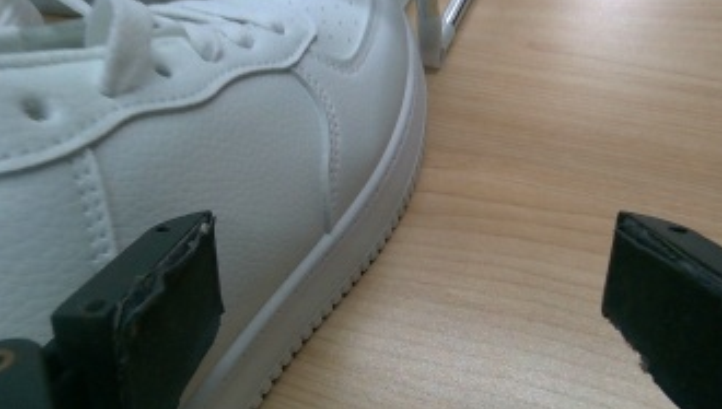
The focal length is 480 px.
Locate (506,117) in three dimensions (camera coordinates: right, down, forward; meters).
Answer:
(0.065, -0.039, 0.210)

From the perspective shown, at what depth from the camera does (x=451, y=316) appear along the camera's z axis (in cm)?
15.7

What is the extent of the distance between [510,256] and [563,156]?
0.176 ft

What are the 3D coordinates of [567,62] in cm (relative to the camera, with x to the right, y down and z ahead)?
(10.0, -6.8, 22.7)

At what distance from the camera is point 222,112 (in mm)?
110

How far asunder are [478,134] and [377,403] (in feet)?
0.39

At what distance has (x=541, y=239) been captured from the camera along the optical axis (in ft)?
0.56

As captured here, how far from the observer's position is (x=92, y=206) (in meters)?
0.09

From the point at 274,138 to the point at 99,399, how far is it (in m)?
0.08

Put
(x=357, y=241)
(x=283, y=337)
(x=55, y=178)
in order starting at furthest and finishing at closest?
(x=357, y=241)
(x=283, y=337)
(x=55, y=178)

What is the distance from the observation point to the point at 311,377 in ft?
0.50

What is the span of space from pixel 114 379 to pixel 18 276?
3.5 centimetres

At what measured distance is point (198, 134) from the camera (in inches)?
4.08

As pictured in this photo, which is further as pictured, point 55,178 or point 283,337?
point 283,337

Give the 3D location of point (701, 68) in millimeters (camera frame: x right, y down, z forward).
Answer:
(154, -61, 211)

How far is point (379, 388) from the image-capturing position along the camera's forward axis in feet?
0.48

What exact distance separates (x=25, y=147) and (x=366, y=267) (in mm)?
111

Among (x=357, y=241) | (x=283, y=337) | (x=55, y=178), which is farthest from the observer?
(x=357, y=241)

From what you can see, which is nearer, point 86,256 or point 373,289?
point 86,256

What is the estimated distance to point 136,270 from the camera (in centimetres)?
7.1

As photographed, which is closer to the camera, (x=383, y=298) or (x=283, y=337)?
(x=283, y=337)

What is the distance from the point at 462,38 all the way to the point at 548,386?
180mm

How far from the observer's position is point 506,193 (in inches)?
7.25
